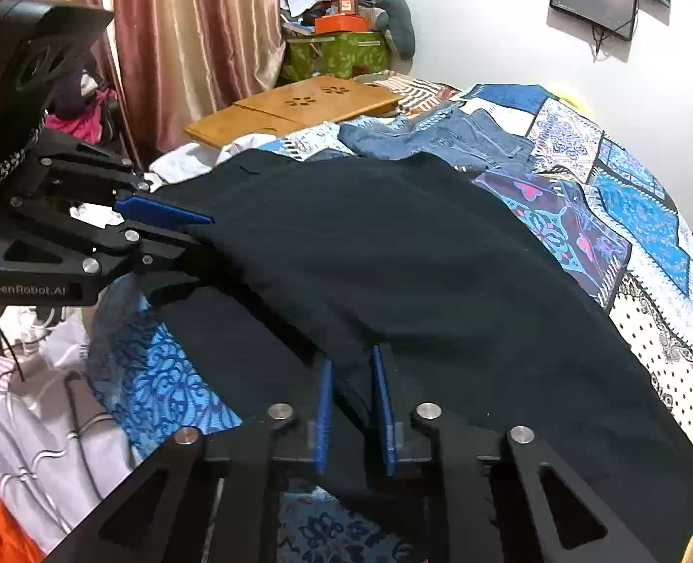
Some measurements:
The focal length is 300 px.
[request] whats closer to the camera the green box located at (339, 54) or the spot at pixel (466, 207)
[reply] spot at pixel (466, 207)
[request] Of the two, the spot at pixel (608, 233) and the spot at pixel (502, 280), which is closest to the camera?
[reply] spot at pixel (502, 280)
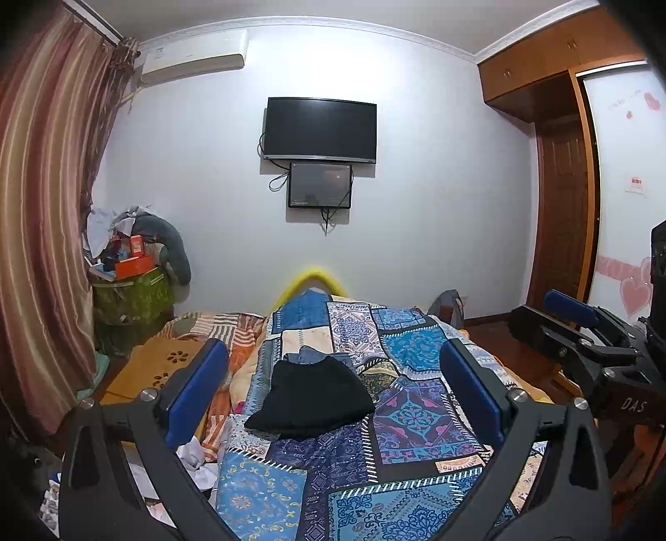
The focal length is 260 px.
[request] whats closer to the camera the folded black pants located at (310, 395) or the spot at pixel (344, 360)
[reply] folded black pants located at (310, 395)
[request] Of the two, the spot at pixel (368, 214) and the blue patchwork quilt located at (416, 412), which is closest to the camera?
[reply] blue patchwork quilt located at (416, 412)
